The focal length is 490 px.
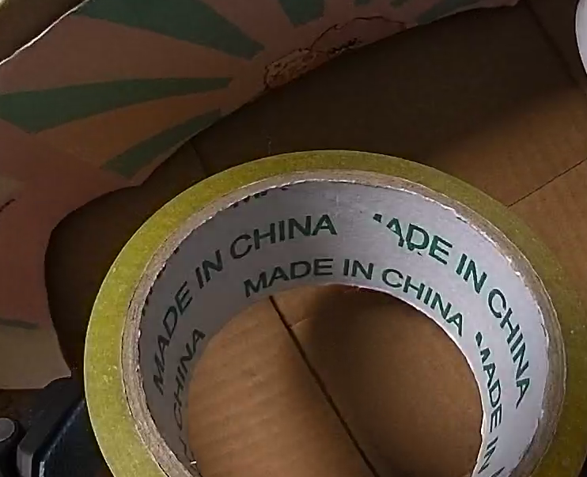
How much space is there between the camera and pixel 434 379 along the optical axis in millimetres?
159

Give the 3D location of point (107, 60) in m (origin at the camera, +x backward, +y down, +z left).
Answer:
(-0.097, -0.038, 0.042)

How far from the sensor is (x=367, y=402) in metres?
0.16

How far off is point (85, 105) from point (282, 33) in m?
0.06

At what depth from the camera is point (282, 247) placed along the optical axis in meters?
0.12

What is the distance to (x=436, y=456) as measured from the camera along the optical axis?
15.6 centimetres

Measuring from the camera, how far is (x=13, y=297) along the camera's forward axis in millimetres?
147

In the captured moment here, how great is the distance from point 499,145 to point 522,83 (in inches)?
0.98

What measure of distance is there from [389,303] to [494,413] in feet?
0.21

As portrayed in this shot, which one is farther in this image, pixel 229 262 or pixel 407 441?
pixel 407 441

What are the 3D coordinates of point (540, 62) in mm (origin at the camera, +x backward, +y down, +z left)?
(-152, -63, -89)

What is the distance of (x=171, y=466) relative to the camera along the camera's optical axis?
72mm

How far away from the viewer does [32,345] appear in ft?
0.48

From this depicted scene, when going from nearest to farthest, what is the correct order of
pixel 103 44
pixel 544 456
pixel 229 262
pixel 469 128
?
1. pixel 544 456
2. pixel 103 44
3. pixel 229 262
4. pixel 469 128

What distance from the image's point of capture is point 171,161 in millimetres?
165

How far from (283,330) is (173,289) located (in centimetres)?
7.0

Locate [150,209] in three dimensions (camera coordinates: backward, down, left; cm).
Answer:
(-16.7, -1.0, 5.0)

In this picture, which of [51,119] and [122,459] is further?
[51,119]

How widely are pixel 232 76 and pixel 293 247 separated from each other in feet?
0.17

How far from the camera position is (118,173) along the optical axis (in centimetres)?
15.0

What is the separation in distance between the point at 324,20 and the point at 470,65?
0.06 metres

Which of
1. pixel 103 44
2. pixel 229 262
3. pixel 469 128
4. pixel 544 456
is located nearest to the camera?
pixel 544 456
